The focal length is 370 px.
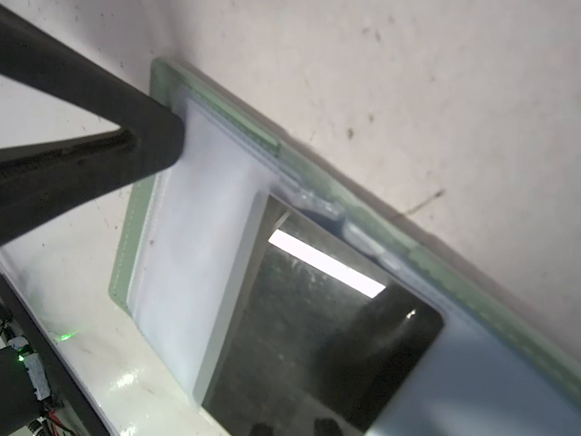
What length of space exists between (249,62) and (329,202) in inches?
1.65

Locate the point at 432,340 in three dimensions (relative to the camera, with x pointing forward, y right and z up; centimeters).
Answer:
(8.7, 3.3, -2.7)

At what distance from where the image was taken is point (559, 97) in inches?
2.50

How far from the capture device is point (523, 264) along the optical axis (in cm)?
7.3

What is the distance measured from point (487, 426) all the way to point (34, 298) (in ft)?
1.06

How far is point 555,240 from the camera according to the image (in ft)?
0.23

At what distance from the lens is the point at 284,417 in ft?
0.41

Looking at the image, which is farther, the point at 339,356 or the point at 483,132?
the point at 339,356

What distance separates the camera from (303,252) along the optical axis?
4.12 inches

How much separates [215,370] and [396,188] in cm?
10.0

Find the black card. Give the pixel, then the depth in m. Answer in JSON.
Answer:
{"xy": [299, 342], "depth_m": 0.113}

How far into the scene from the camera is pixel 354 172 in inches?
3.59

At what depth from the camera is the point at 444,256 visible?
0.270 ft

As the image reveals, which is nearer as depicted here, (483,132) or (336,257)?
(483,132)

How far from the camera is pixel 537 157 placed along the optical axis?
6.7 cm

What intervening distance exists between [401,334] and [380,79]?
5.6 cm

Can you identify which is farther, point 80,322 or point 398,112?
point 80,322

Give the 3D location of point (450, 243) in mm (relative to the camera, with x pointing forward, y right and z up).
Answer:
(81, 35, -5)
